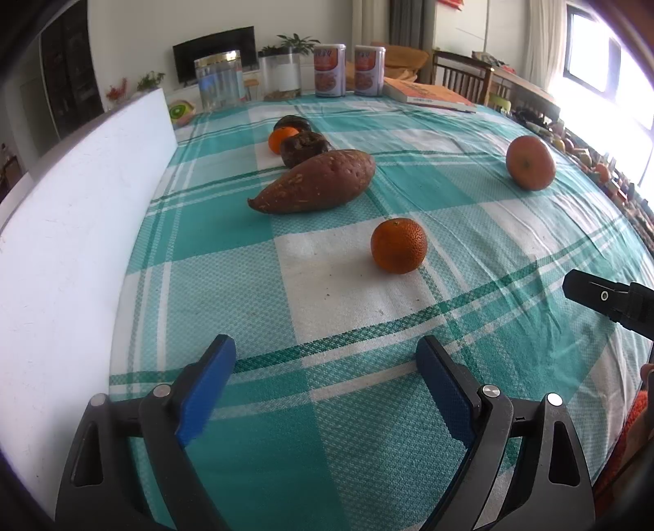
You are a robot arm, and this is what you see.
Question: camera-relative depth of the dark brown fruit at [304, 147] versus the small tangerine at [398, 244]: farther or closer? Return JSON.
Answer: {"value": "farther"}

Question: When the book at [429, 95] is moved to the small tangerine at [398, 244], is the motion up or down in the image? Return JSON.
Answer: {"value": "down"}

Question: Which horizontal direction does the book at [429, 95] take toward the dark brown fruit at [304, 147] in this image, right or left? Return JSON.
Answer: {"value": "left"}

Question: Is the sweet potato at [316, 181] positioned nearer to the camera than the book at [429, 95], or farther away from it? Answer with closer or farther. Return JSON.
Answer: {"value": "closer"}

